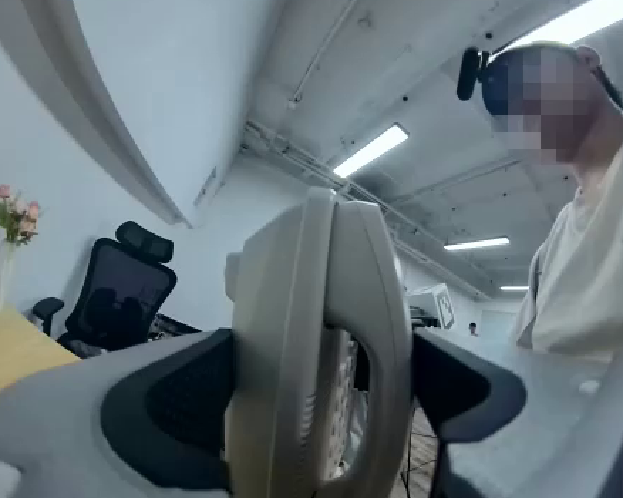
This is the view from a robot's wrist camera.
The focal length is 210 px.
* **the point at (354,106) or the point at (397,40) farther away:** The point at (354,106)
* **the point at (238,245) or the point at (418,100) farther away:** The point at (238,245)
* **the point at (501,211) or the point at (462,258) farther away:** The point at (462,258)
* **the point at (354,106) distance from the point at (462,258):** 4.38 meters
* **the point at (529,255) depth:** 3.51 meters
